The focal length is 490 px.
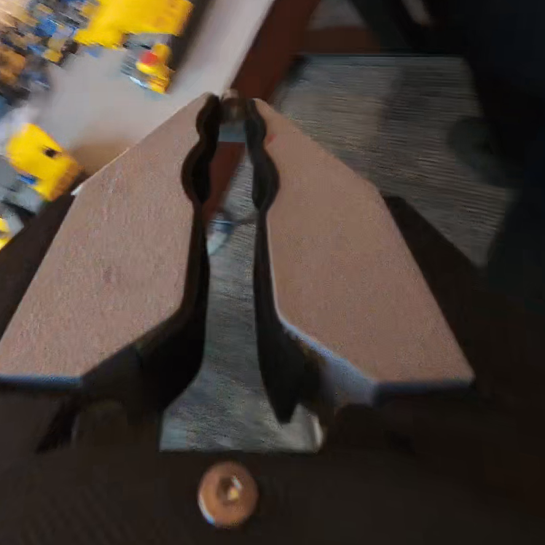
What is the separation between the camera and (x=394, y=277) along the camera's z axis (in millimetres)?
83

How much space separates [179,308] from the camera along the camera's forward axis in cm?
7.6

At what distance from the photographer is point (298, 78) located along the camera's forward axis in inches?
46.40

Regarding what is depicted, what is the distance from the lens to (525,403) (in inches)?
2.78

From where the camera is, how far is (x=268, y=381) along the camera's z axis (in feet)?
0.28

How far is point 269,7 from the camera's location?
9.16 inches

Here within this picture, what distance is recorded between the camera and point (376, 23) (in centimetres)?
93.1

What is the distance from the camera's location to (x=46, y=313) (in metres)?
0.07
